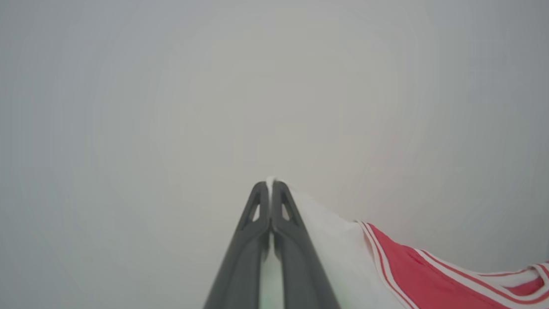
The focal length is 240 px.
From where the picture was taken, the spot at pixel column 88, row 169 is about 0.300 m away.
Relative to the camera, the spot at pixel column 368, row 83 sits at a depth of 0.346 m.
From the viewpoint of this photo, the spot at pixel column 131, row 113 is 0.304 m away.
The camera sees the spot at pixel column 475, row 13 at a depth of 0.350 m.
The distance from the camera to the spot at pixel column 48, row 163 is 0.291 m.
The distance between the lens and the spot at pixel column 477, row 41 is 0.349 m.
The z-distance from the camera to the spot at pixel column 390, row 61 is 0.341 m.
